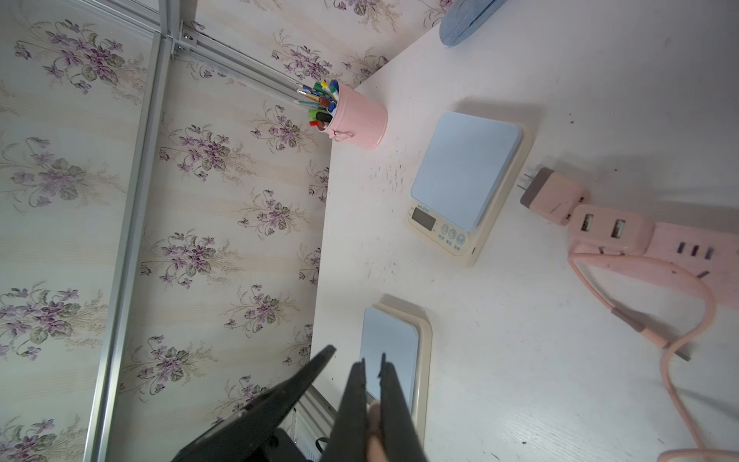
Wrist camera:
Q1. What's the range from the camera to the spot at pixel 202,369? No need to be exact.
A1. 23in

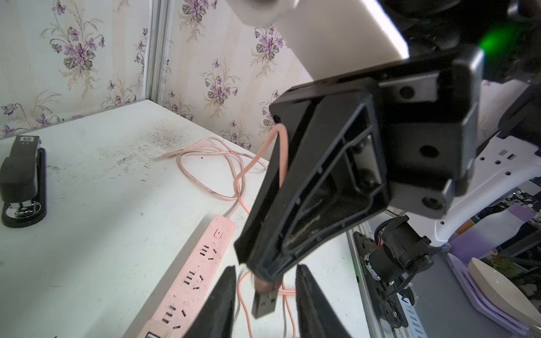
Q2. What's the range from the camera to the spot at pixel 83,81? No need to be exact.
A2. 18in

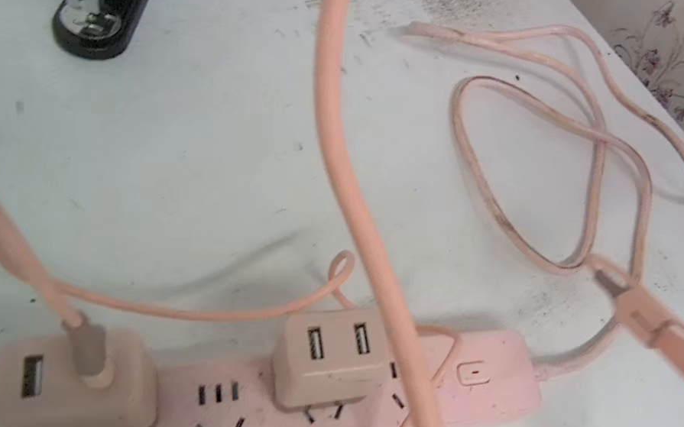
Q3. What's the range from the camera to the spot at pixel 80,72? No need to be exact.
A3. 13in

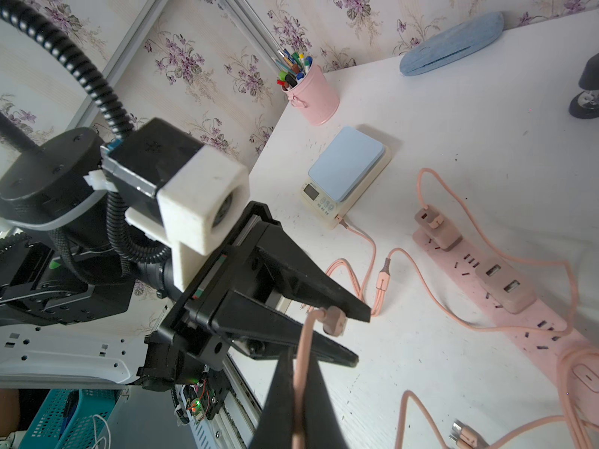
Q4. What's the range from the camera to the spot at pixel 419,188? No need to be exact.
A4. 15in

